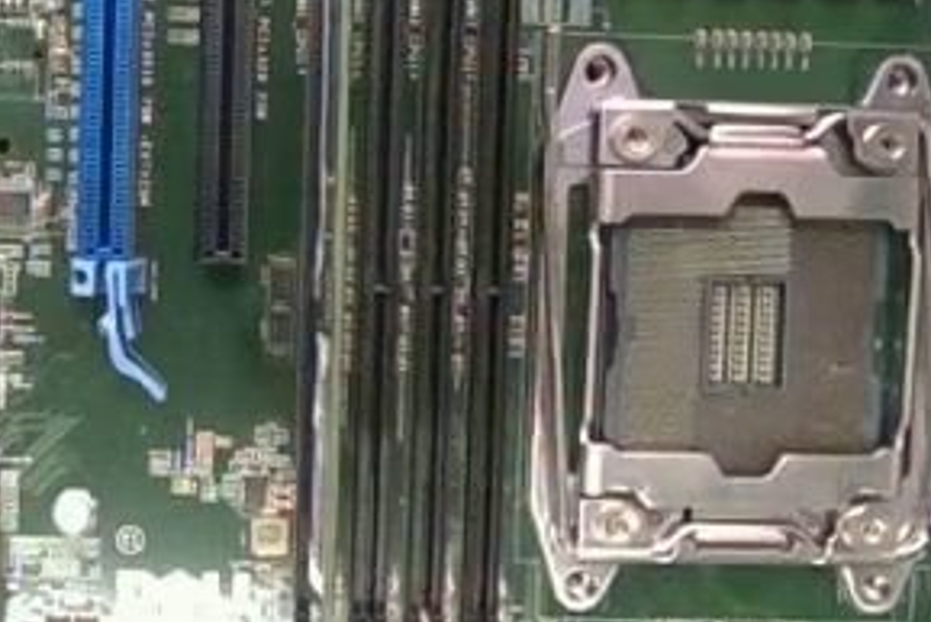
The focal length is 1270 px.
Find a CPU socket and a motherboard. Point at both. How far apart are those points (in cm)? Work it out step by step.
CPU socket: pixel (742, 298), depth ≈ 23.0 cm
Motherboard: pixel (459, 88), depth ≈ 22.8 cm
Difference across the image ≈ 6.4 cm
Depth difference = 23.0 − 22.8 = 0.2 cm
Straight-line distance = √(difference across the image² + depth difference²) = √(6.4² + 0.2²) = 6.4 cm
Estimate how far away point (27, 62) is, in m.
0.23
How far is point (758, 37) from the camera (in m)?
0.23
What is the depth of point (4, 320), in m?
0.23
